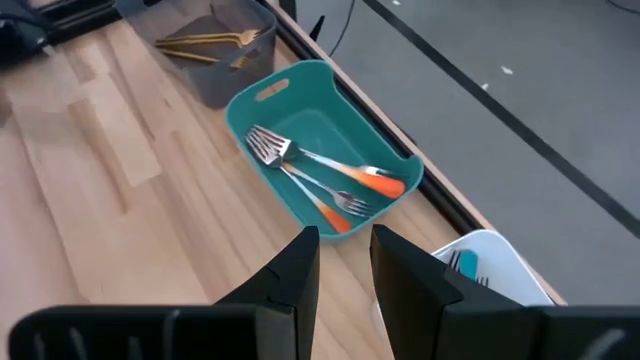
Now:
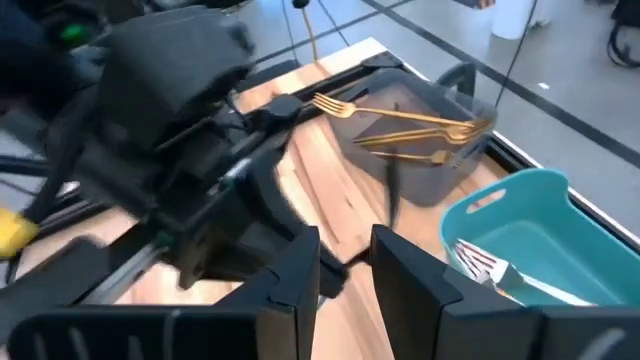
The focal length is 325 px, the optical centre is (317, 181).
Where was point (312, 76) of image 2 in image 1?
out of view
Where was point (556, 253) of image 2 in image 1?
[330, 131]
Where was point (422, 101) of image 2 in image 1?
[234, 0]
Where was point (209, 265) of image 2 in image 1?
out of view
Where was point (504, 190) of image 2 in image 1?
[287, 79]
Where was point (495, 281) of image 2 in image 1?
[281, 156]
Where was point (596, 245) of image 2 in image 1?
[350, 121]
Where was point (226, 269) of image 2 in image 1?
out of view
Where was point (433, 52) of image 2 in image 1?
out of view
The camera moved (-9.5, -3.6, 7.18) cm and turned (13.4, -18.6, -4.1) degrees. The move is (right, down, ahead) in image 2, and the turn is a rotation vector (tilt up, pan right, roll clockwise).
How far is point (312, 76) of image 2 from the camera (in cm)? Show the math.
Same point in image 1: out of view, so can't triangulate
Estimated depth ≈ 67.2 cm
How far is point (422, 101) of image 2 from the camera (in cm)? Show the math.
Same point in image 1: (234, 0)
Lens distortion: small
Corrected for the turn = (234, 0) rotated by (-13.4, 18.6, 4.1) degrees = (353, 91)
Disparity in x = 353 - 422 = -69 px
Pixels from centre = 353 - 317 = 36 px
Depth = (focal length × move right - pixels from centre × move ahead) / disparity = (325 × (-9.5) - 36 × 7.18) / (-69) = (-3087.5 - 258.48) / (-69) = -3345.98 / (-69) = 48.5 cm
